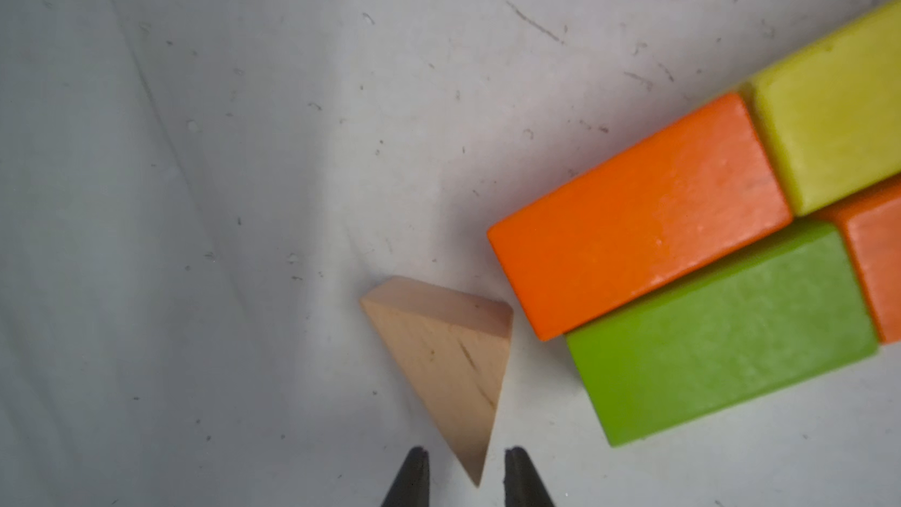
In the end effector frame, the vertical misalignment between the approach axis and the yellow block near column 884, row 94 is 0.083 meters up.
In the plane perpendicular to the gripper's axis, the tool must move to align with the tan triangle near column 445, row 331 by 0.007 meters left and 0.032 meters up.
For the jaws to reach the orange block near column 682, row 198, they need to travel 0.046 meters right, 0.064 meters up and 0.014 meters forward.
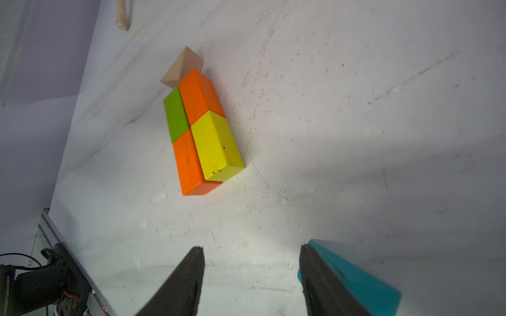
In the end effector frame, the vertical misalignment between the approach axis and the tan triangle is 0.086 meters up.
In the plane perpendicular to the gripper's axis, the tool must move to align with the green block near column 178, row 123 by 0.083 meters left and 0.027 meters up.
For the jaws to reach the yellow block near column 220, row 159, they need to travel 0.028 meters left, 0.012 meters up and 0.078 meters forward.
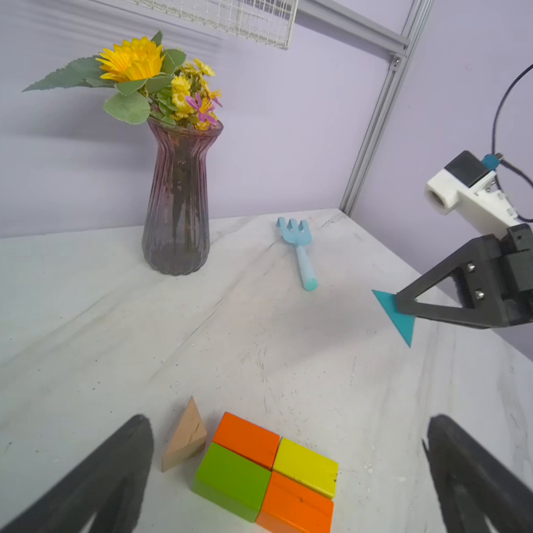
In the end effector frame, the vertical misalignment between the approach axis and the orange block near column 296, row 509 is 0.201 meters down.
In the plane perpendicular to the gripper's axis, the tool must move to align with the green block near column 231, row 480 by 0.053 meters left and 0.184 meters down.
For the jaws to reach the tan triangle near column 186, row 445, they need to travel 0.096 meters left, 0.171 meters down and 0.109 meters forward.
